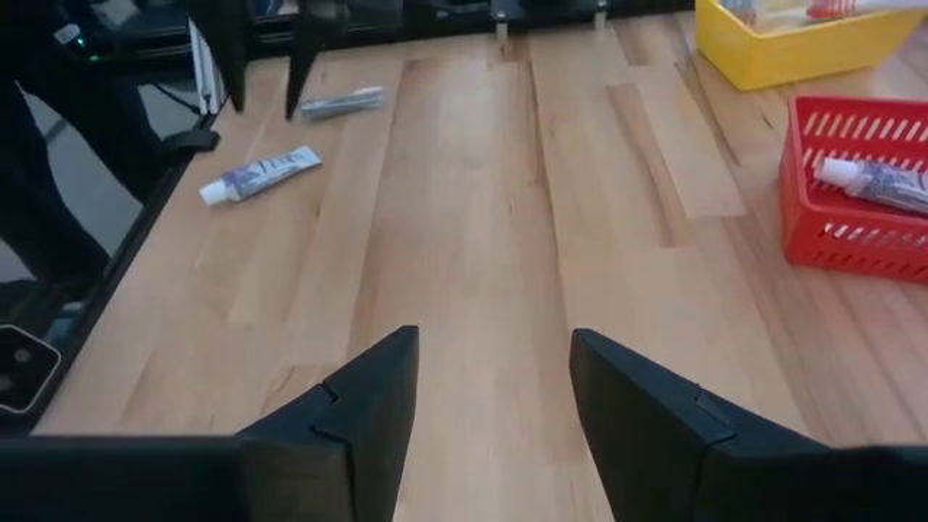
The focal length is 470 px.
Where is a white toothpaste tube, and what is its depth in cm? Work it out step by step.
Position in the image: (247, 180)
Opposite edges: (203, 197), (315, 155)
Span in pixels = √((315 - 203)² + (197 - 155)²) = 120 px
True span ≈ 9.9 cm
Distance from the camera = focal length × true span / span in pixels = 470 × 9.9 / 120 = 38.8 cm
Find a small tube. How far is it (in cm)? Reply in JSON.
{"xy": [875, 181], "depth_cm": 30.2}
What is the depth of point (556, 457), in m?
0.24
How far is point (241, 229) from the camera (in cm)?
37.7
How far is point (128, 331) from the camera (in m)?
0.33
